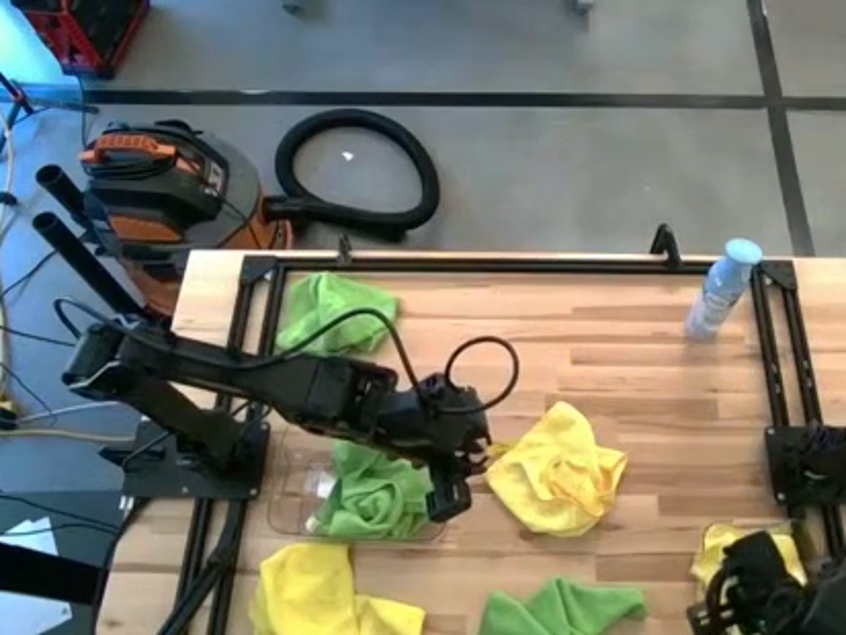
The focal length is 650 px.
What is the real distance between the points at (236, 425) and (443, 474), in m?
0.36
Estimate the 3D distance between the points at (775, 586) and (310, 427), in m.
0.52
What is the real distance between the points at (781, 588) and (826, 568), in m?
0.08
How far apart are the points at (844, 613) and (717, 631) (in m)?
0.19
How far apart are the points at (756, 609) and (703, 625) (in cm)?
6.2
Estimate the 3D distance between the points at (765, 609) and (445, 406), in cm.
39.8
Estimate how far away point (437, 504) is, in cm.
73.0
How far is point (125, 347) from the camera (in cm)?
63.3
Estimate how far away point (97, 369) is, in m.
0.67
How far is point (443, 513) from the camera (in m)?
0.72
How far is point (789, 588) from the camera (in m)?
0.69
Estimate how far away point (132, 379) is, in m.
0.66
